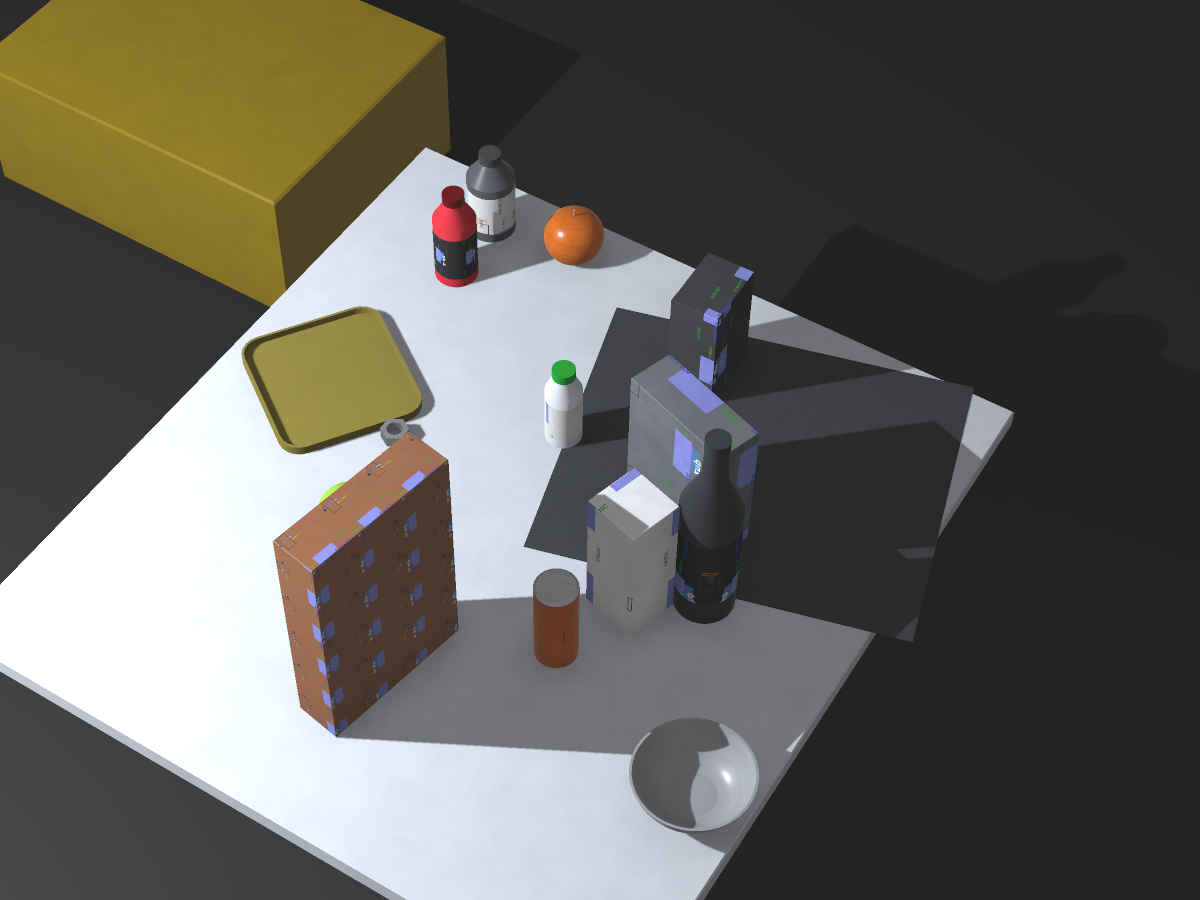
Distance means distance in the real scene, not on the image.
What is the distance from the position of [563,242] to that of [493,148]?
156mm

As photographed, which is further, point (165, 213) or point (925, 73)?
point (925, 73)

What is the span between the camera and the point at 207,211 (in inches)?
143.32

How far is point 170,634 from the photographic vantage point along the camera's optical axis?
2585 mm

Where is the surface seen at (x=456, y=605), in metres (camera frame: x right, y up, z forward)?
(-0.167, -0.181, 2.555)

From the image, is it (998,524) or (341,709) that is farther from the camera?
(998,524)

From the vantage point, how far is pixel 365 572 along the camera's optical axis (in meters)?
2.339

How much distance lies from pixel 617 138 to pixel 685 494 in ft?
5.475

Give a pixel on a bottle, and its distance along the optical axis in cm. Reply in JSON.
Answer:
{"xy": [563, 406], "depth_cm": 270.8}

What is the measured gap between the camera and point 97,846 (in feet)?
10.144

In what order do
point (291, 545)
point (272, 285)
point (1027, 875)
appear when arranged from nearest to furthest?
point (291, 545), point (1027, 875), point (272, 285)

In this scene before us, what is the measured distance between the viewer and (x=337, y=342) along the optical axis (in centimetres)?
287.4

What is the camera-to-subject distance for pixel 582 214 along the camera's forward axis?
2930 mm

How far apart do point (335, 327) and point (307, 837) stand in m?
0.755

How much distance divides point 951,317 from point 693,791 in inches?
59.69

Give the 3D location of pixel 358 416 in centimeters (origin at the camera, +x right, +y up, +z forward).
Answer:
(-30.8, 4.3, 279.6)

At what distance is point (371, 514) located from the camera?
90.42 inches

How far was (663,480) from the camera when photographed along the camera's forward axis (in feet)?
8.699
